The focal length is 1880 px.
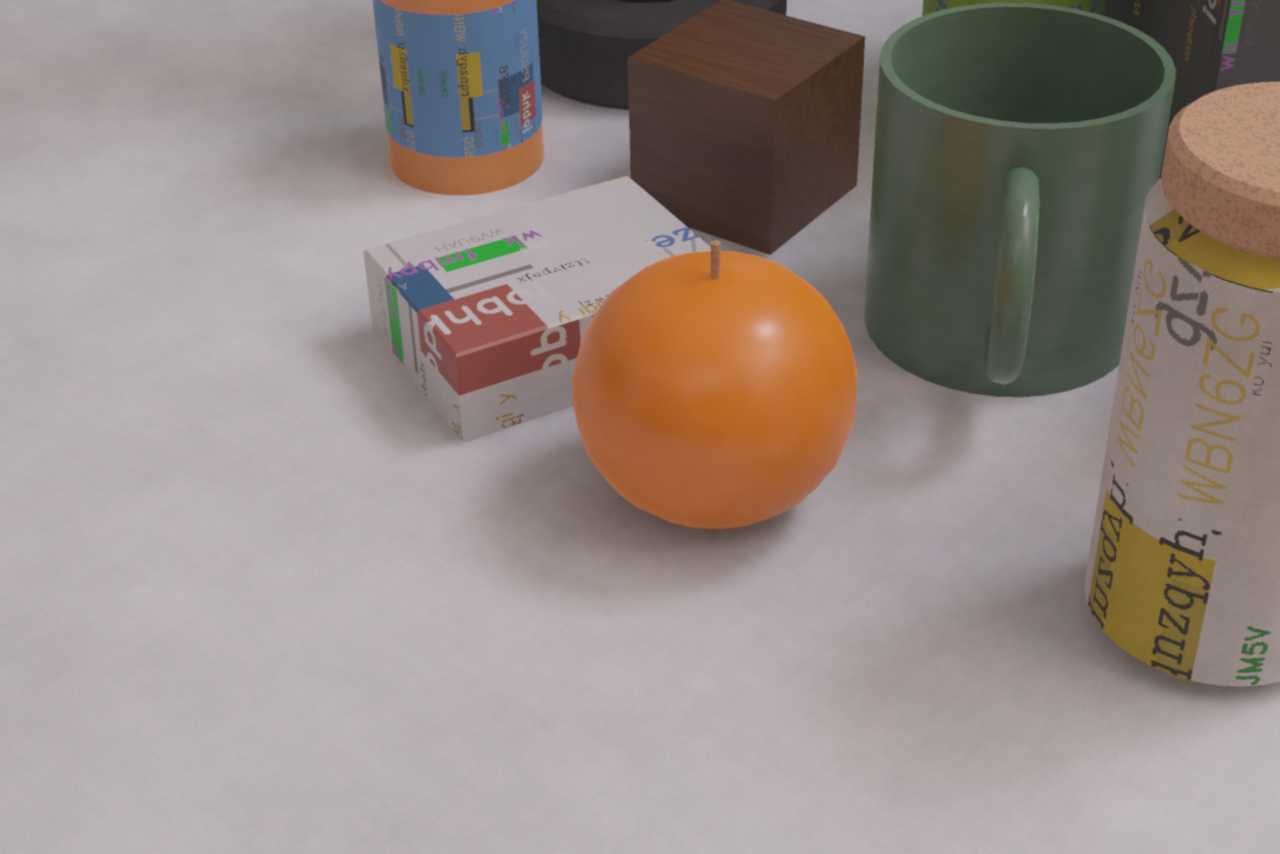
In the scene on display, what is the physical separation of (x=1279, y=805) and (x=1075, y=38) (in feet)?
0.810

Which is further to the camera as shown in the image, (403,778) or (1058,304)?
(1058,304)

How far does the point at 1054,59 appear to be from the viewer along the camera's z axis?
572mm

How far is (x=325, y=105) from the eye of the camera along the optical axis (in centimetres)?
71.6

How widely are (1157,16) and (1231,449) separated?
0.278m

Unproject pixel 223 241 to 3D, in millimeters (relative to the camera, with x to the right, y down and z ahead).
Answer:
(-140, -63, 634)

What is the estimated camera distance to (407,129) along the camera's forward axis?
25.52 inches

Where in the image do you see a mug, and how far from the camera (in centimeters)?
(1017,183), 49.8 centimeters

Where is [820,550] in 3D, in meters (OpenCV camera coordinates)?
(0.048, 0.033, 0.498)

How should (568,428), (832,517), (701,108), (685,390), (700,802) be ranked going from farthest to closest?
(701,108) → (568,428) → (832,517) → (685,390) → (700,802)

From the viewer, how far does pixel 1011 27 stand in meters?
0.569

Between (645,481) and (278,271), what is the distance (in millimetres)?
197

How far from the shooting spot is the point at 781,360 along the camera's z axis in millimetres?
465

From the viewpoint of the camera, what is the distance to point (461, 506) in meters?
0.516

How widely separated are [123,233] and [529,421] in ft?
0.599

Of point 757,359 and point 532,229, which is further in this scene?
point 532,229

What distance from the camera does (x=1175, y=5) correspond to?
2.041 ft

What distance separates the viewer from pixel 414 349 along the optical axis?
1.814 feet
